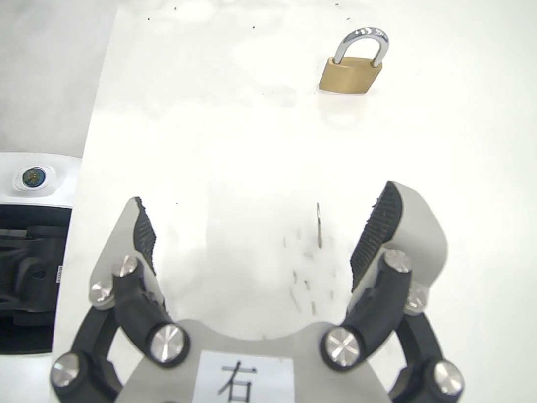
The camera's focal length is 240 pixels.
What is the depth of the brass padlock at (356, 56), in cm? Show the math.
Real size: about 5.7 cm
Edge pixels: (344, 93), (367, 27)
Apparent size = sqrt((367 - 344)^2 + (93 - 27)^2) = 70 px
Depth = focal length * real size / apparent size = 240 * 5.7 / 70 = 19.5 cm
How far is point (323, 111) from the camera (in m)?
0.213
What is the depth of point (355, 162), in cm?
19.6
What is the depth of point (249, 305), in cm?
16.8
